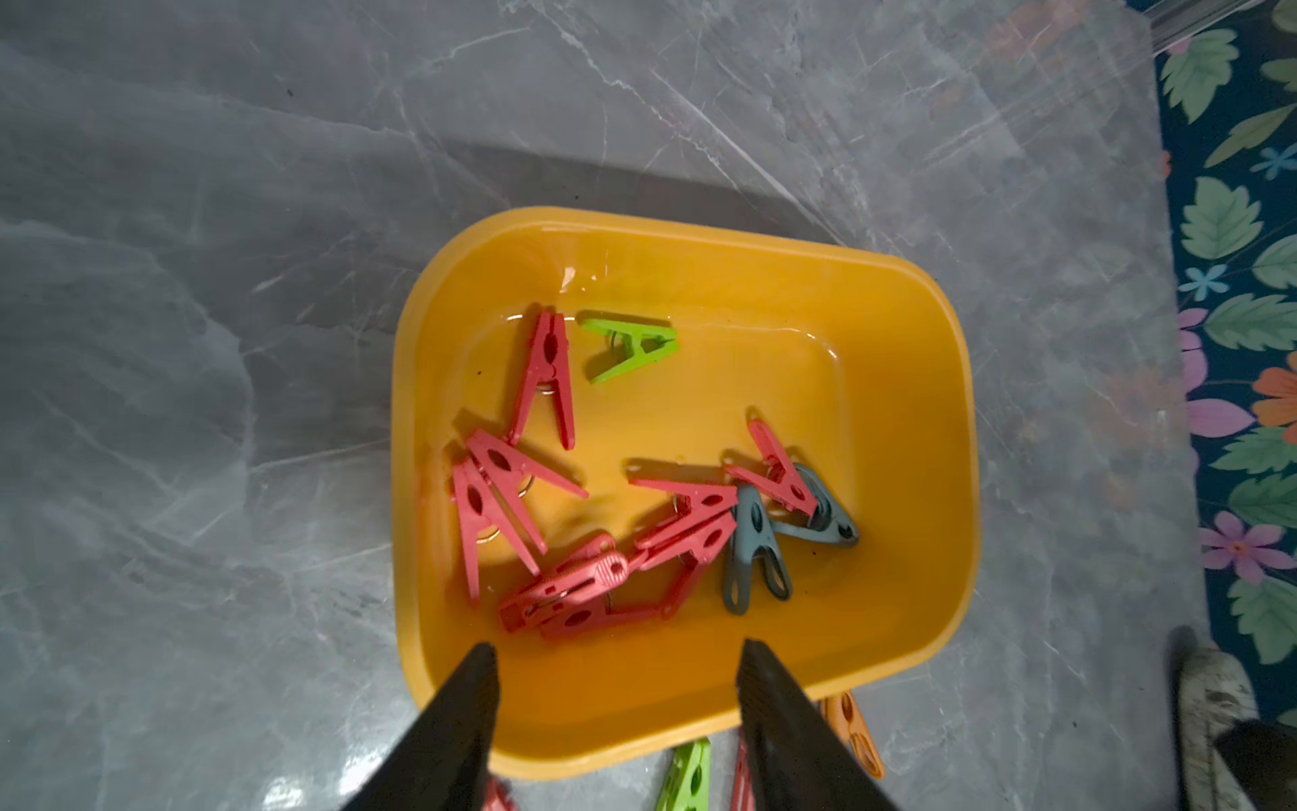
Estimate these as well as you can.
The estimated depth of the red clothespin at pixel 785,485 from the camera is 23.3cm.
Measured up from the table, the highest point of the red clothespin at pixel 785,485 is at 1.6cm.
